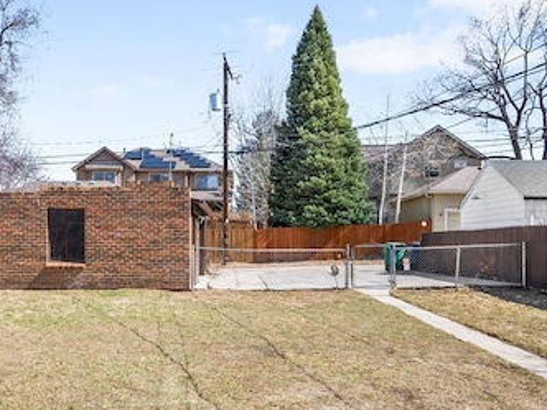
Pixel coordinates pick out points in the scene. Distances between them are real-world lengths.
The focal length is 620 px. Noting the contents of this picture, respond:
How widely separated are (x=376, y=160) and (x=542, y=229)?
1170 inches

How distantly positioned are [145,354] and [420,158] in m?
37.9

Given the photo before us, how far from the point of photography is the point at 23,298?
13.2 metres

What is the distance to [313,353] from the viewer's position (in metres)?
7.95

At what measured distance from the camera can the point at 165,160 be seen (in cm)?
4930

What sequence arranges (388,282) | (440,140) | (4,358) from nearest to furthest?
(4,358)
(388,282)
(440,140)

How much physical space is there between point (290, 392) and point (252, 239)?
26158 mm

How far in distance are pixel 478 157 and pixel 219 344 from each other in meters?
39.9

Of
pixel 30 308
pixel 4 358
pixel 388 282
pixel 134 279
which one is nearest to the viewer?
pixel 4 358

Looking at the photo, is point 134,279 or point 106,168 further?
point 106,168

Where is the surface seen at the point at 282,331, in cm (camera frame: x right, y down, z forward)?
(13, 200, 967)

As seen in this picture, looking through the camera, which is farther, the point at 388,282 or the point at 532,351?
the point at 388,282

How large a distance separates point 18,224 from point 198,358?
951 cm

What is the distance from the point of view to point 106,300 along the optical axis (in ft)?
43.1

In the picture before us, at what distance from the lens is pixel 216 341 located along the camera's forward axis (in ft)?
28.5

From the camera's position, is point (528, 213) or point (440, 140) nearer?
point (528, 213)

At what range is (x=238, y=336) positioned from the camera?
916cm

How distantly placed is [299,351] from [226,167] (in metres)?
21.2

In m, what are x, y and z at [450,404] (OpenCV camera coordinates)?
(1.60, 1.81, 5.64)

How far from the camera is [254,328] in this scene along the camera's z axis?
997 centimetres

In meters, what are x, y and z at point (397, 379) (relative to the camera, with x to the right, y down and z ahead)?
(1.31, 1.85, 6.58)

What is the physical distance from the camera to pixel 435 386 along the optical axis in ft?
20.8

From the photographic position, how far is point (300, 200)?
33.3 m
